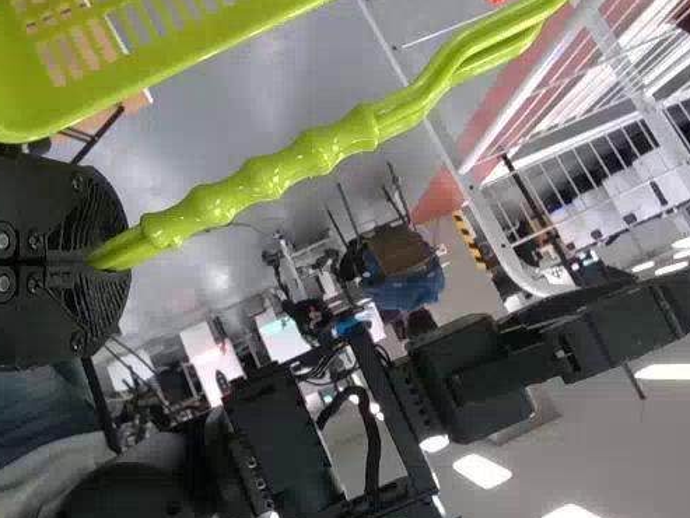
What is the depth value of the spot at pixel (42,97)? Answer: roughly 30.8 centimeters
What is the depth value of the spot at pixel (265,186)? Answer: roughly 17.4 centimeters
What is the depth value of the spot at pixel (112,10)? Answer: roughly 32.7 centimeters
What is the depth value of the spot at pixel (74,111)? Answer: roughly 30.0 centimeters
What is the depth value of the spot at pixel (221,508)? Answer: roughly 28.4 centimeters
What is the depth value of the spot at pixel (130,83)? Answer: roughly 30.6 centimeters
